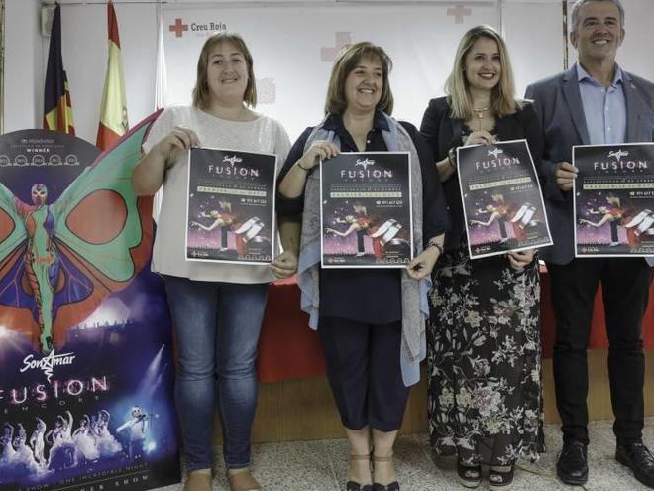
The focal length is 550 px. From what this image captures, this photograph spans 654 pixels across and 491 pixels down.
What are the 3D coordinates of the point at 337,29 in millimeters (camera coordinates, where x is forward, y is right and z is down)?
(3807, 70, -1486)

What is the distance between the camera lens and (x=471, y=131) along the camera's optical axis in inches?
64.7

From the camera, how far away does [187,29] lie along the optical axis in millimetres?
3716

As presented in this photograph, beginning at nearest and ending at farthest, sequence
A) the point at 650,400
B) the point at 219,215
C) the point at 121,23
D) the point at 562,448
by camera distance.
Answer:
the point at 219,215
the point at 562,448
the point at 650,400
the point at 121,23

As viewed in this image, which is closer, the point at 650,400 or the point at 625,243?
the point at 625,243

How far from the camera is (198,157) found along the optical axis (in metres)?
1.50

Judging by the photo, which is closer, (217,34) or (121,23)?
(217,34)

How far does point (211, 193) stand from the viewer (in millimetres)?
1510

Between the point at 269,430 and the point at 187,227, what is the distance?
3.35 ft

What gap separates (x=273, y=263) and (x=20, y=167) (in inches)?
31.3

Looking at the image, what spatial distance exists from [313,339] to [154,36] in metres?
2.69

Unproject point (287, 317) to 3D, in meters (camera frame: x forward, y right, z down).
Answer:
(1.98, -0.14, 0.26)

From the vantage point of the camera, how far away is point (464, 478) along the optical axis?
1.75m

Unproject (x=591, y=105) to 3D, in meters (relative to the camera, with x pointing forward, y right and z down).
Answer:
(1.74, 0.82, -0.43)

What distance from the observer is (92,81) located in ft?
12.2

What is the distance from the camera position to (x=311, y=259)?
1543 mm

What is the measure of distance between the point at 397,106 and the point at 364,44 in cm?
240

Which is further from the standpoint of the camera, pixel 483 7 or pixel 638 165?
pixel 483 7

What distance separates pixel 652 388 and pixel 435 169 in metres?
1.50

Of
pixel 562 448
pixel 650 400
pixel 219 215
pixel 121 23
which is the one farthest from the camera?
pixel 121 23

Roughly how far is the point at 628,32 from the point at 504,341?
3459mm

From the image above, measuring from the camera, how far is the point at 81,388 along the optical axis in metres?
1.65

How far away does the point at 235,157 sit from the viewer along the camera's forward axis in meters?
1.53
